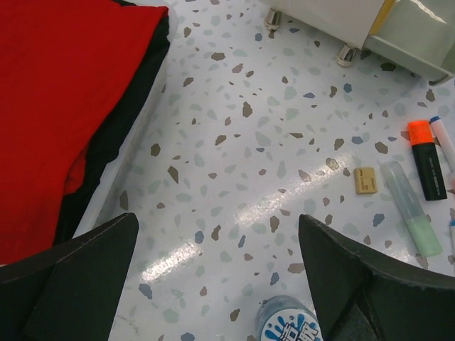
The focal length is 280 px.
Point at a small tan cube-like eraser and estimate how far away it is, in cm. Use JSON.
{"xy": [364, 174], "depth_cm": 34.6}
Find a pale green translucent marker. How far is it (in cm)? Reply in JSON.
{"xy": [425, 239], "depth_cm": 31.7}
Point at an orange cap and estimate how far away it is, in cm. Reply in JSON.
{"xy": [419, 129], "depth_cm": 35.6}
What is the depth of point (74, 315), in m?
0.087
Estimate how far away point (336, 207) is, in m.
0.349
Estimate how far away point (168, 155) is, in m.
0.381
